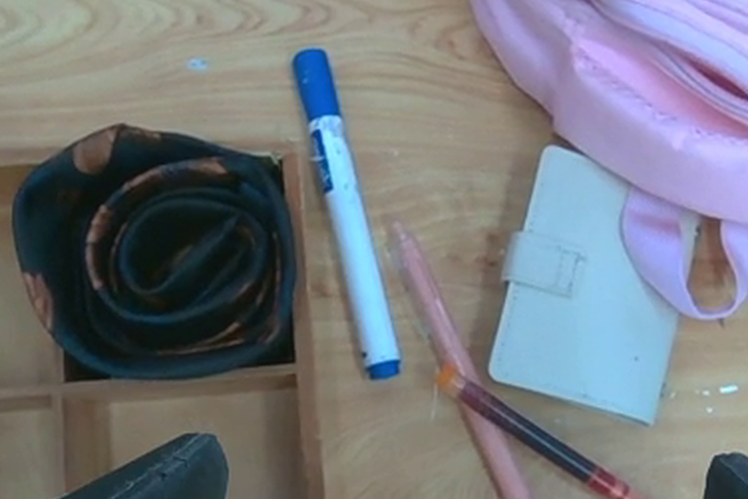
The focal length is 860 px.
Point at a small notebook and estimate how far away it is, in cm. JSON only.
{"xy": [581, 315], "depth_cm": 35.7}
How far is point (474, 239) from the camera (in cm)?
37.7
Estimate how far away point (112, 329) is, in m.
0.292
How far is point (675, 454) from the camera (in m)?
0.376
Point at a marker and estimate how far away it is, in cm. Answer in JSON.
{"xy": [347, 211], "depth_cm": 35.5}
